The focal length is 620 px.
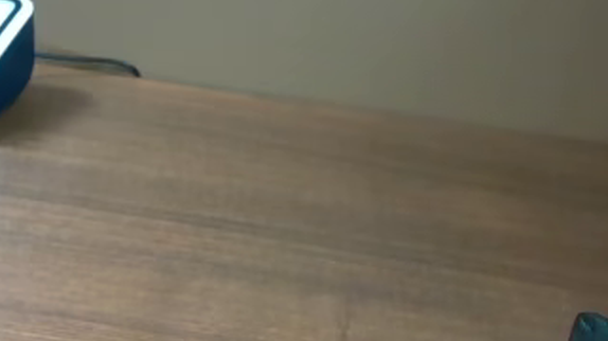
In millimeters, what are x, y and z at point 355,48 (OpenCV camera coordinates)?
(50, -123, 610)

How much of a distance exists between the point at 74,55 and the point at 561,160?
496 millimetres

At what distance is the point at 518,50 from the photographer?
615 mm

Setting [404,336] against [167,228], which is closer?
[404,336]

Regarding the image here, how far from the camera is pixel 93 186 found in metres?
0.441

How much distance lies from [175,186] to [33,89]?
0.200 meters

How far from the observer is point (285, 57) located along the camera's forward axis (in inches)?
24.17

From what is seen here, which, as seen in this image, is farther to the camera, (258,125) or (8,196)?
(258,125)

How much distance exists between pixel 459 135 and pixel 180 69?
28.8 centimetres

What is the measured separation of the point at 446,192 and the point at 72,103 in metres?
0.337

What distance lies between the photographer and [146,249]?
15.53 inches

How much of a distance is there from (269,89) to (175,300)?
318 millimetres

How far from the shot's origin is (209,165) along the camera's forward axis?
49.4 centimetres

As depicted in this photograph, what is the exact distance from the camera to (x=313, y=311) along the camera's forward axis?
0.372 m

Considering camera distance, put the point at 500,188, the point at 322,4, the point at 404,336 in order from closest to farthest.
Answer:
the point at 404,336
the point at 500,188
the point at 322,4

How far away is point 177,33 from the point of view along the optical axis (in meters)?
0.599

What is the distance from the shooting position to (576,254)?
47.5cm

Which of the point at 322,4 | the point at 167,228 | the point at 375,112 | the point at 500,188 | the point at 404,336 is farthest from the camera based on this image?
the point at 375,112

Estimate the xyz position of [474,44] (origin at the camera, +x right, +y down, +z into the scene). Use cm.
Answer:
(16.8, -12.6, 61.0)

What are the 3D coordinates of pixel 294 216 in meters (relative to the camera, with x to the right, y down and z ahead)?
(-0.008, 0.033, 0.452)

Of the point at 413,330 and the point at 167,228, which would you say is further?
the point at 167,228

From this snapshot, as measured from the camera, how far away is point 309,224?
44.8 cm

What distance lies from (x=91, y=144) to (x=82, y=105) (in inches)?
2.86
